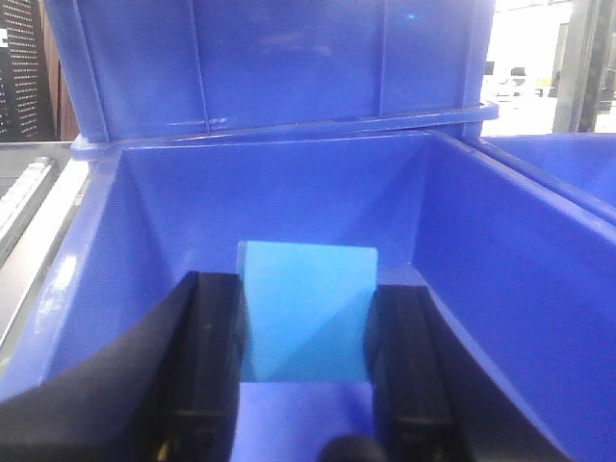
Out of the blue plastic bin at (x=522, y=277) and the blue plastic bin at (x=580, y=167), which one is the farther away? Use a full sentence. From the camera's viewpoint, the farther of the blue plastic bin at (x=522, y=277) and the blue plastic bin at (x=580, y=167) is the blue plastic bin at (x=580, y=167).
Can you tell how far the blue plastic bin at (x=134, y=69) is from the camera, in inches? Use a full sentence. The distance between the camera and the blue plastic bin at (x=134, y=69) comes out to 17.3 inches.
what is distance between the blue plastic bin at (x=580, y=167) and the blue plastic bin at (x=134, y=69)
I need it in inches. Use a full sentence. Going straight from the blue plastic bin at (x=580, y=167) to the blue plastic bin at (x=134, y=69) covers 21.1 inches.
